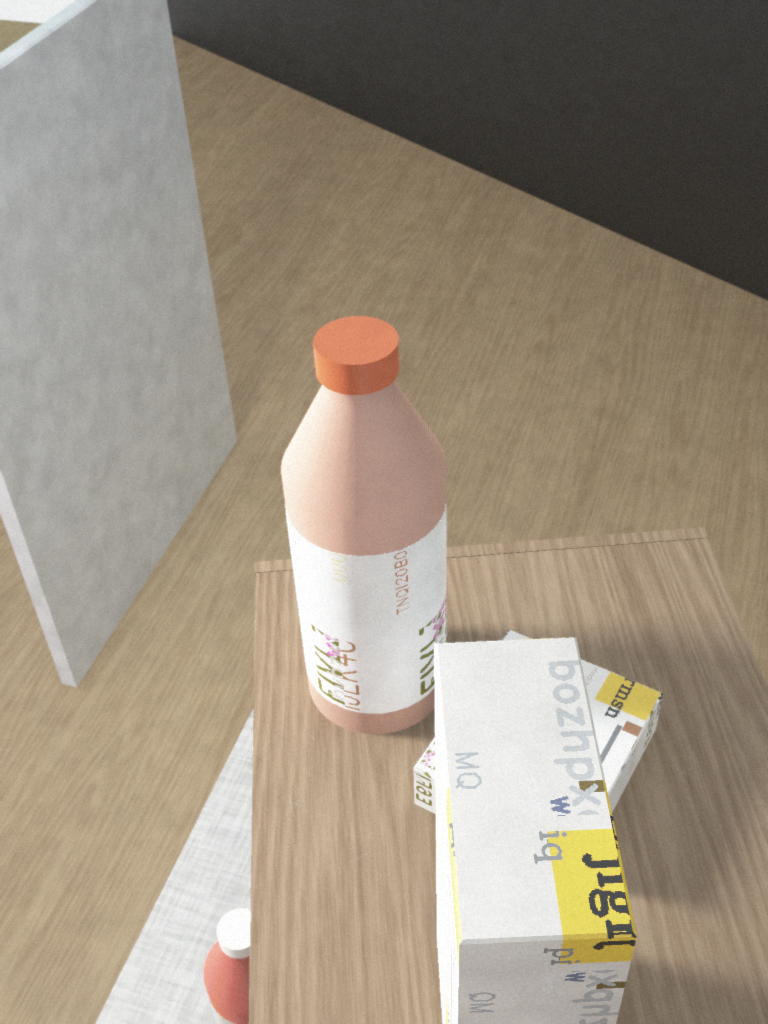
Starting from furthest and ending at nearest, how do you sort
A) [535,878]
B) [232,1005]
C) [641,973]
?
[232,1005] > [641,973] > [535,878]

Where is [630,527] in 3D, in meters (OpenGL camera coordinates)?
(0.578, -0.036, -2.665)

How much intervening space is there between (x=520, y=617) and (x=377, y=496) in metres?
0.17

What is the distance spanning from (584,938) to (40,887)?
6.543ft

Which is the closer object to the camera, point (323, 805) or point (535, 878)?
point (535, 878)

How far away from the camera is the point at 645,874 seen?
1.480 ft

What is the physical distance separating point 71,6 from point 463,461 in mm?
1386

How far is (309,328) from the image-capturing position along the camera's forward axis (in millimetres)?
3324

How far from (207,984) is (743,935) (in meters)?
0.50

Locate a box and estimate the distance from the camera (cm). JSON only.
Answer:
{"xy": [525, 841], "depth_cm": 26.9}

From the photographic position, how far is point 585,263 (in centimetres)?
353.3

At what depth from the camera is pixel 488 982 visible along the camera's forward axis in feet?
0.87

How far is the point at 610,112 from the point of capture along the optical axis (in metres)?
3.44

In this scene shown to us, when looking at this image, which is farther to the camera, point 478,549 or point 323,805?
point 478,549

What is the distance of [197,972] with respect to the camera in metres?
0.97

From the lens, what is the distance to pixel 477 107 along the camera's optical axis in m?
3.86

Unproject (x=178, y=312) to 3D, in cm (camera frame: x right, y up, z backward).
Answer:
(-45.1, 43.8, -249.6)

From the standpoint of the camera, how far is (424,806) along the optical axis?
47.5 cm
